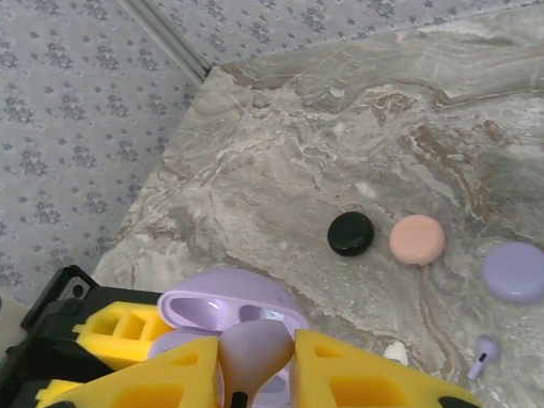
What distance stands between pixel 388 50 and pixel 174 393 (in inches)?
22.84

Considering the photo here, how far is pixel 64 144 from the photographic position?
697 millimetres

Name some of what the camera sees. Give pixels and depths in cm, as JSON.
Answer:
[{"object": "black case", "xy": [351, 233], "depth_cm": 42.9}, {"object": "pink case", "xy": [417, 239], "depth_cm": 38.6}, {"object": "loose lilac earbud", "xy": [482, 355], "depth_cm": 32.2}, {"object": "grey marble table", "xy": [337, 132], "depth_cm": 54.1}]

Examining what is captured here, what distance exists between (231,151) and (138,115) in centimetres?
26.1

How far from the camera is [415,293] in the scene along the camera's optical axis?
1.255ft

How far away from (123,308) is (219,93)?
65.2 centimetres

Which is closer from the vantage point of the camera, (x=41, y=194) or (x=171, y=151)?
(x=41, y=194)

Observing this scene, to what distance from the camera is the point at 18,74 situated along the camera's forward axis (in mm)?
633

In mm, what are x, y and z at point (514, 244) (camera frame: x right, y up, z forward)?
(193, -32, 340)

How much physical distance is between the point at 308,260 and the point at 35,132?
1.647 feet

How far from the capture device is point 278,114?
63.1 cm

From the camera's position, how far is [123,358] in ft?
0.496

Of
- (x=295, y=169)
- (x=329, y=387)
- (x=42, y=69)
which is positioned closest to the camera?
(x=329, y=387)

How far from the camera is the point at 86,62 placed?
2.329 feet

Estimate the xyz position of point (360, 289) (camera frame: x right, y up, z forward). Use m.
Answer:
(0.086, -0.084, 0.413)

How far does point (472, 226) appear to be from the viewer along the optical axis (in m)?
0.384

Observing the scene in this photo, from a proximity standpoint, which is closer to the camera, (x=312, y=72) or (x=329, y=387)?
(x=329, y=387)

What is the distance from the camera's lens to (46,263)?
0.695 m
